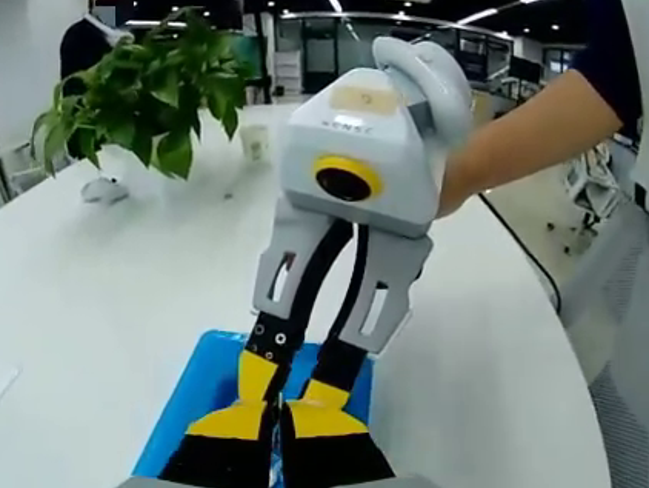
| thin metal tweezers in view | no |
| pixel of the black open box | no black open box visible |
